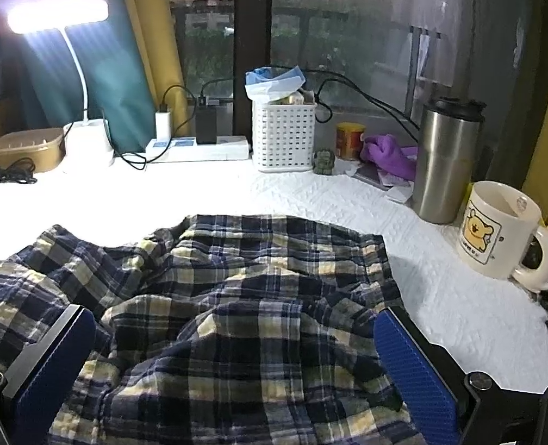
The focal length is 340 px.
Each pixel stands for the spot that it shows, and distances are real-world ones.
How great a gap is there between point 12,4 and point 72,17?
19.7 cm

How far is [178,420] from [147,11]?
0.562 meters

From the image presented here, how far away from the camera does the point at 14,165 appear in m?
0.463

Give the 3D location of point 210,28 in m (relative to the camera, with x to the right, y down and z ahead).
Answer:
(-0.119, -0.390, 0.580)

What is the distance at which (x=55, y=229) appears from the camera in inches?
9.71

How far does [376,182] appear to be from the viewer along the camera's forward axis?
0.511 metres

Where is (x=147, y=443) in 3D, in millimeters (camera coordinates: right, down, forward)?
(-66, 124, 146)

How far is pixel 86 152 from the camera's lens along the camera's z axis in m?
0.542

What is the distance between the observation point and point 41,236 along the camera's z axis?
24.1 centimetres

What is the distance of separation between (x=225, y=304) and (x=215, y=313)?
0.010m

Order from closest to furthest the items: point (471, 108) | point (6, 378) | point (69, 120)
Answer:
point (6, 378), point (471, 108), point (69, 120)

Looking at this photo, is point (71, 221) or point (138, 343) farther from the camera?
point (71, 221)

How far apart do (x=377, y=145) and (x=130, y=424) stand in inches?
21.20

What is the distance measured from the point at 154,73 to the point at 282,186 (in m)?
0.309

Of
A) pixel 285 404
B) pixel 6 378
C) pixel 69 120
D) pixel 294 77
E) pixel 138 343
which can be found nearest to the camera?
pixel 6 378

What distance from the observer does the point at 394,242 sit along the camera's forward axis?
38.6cm

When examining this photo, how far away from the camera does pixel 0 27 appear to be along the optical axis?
1.374ft

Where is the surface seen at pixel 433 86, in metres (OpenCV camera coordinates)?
(0.338, -0.276, 0.597)

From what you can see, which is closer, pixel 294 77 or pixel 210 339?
pixel 210 339

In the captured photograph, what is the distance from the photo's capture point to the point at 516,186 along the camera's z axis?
590mm

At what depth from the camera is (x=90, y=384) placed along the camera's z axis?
0.177m

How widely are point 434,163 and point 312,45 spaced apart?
33.8cm
